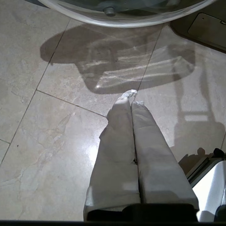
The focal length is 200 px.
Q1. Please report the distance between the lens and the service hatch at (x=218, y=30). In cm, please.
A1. approx. 66.1 centimeters

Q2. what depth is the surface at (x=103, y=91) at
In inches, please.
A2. approx. 28.6 inches

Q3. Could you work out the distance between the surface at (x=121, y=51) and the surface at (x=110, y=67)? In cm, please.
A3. approx. 7.7 centimeters

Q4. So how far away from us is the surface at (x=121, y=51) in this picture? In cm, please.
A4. approx. 75.7 centimeters

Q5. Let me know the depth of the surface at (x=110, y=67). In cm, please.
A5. approx. 74.4 centimeters

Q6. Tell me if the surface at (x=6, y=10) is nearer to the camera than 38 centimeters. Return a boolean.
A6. false

